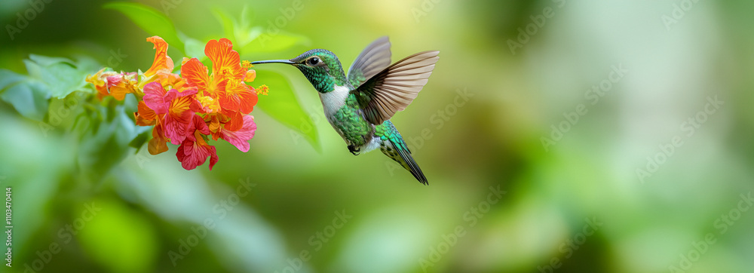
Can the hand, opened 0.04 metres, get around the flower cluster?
no
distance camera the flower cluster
approx. 0.279 metres
